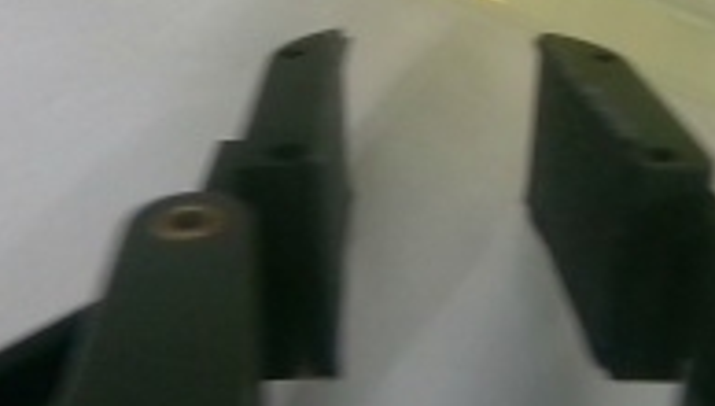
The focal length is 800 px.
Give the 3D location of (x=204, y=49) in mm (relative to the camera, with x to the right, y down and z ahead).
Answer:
(-24, -24, 125)

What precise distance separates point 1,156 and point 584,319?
85mm

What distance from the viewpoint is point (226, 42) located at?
126 mm

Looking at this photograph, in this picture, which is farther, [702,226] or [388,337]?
[388,337]

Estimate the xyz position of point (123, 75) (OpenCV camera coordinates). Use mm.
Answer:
(-36, -20, 123)

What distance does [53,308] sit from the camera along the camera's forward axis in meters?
0.113

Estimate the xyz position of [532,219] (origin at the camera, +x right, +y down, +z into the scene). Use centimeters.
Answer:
(2.6, 0.2, 11.7)

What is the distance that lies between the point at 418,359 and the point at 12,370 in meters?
0.058

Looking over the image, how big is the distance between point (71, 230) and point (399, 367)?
0.050 m

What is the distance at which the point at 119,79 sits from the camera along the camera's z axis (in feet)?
0.404

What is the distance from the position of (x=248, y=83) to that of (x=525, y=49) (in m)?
0.045

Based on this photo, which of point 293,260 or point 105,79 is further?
point 105,79

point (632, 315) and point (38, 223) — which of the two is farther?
point (38, 223)

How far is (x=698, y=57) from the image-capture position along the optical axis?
0.426 feet

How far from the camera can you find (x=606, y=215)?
8.1cm

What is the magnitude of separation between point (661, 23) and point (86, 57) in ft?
0.308

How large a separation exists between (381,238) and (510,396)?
2.8cm

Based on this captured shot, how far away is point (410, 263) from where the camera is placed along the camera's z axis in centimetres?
11.8

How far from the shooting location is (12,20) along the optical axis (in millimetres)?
125

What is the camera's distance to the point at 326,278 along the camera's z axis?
0.271 feet

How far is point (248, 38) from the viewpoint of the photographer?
12.6cm
